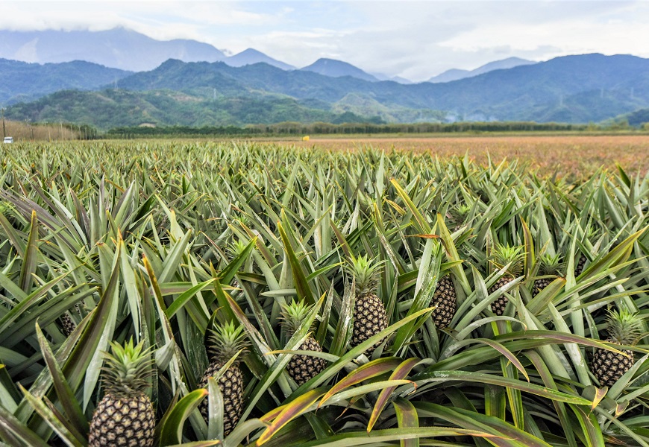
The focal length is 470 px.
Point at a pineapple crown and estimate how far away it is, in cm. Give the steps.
Location: (127, 368)
Edge pixels: (113, 393), (142, 341)
Apparent span = √((142 - 113)² + (393 - 341)²) = 60 px
True span ≈ 11.7 cm
Distance = focal length × true span / apparent span = 470 × 11.7 / 60 = 91.7 cm
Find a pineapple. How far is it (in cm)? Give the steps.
Location: (230, 377)
Edge pixels: (225, 325), (227, 433)
Apparent span = √((227 - 225)² + (433 - 325)²) = 108 px
True span ≈ 25.3 cm
Distance = focal length × true span / apparent span = 470 × 25.3 / 108 = 110.1 cm
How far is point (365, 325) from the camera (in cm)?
127.7
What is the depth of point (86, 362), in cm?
103.0
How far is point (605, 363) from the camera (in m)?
1.382
